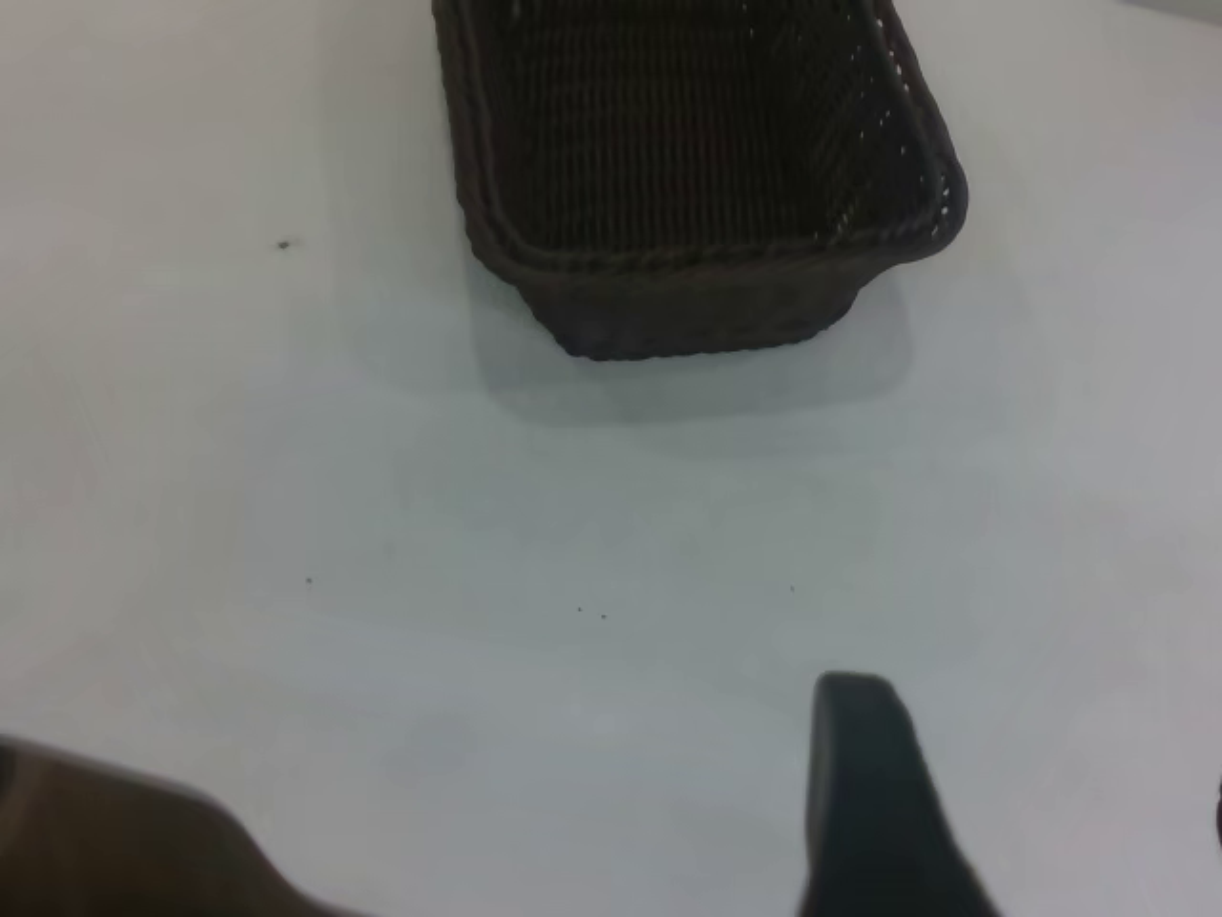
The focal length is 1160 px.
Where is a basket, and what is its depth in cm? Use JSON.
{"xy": [688, 174], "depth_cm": 57.6}
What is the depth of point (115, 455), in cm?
48.1
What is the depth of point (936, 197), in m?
0.45
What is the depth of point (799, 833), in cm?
42.5
